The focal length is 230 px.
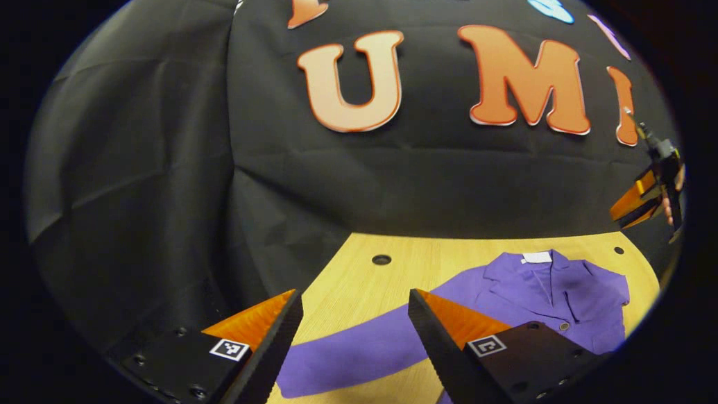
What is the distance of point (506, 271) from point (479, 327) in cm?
52.5

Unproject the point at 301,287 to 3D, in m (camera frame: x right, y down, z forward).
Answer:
(-0.239, 0.410, 0.846)

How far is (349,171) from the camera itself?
0.653 m

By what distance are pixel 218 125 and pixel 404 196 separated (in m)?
0.668

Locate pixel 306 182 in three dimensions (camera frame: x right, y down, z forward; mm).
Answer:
(-174, -71, 714)

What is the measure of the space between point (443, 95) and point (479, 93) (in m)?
0.096

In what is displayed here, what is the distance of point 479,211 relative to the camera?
0.598 meters

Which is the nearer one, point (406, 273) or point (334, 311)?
point (334, 311)

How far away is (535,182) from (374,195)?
49.7 cm

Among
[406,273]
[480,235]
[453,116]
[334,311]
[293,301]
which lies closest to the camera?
[293,301]

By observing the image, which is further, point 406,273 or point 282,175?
point 282,175

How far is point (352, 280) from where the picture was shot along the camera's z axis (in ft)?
1.772

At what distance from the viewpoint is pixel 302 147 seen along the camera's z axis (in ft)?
2.158

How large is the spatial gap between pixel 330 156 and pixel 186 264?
0.612 m

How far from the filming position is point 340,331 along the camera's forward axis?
36.7 centimetres

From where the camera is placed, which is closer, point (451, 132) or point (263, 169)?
point (451, 132)

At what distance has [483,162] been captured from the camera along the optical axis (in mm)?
517

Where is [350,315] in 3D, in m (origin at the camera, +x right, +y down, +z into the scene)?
(-0.016, 0.274, 0.416)

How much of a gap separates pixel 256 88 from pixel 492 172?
2.550ft

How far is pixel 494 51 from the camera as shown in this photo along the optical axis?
0.344 meters

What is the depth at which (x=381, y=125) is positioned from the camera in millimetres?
552

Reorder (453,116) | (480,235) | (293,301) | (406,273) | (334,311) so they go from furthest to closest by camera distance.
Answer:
1. (480,235)
2. (406,273)
3. (453,116)
4. (334,311)
5. (293,301)

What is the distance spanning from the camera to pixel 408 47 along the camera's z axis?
1.379 ft
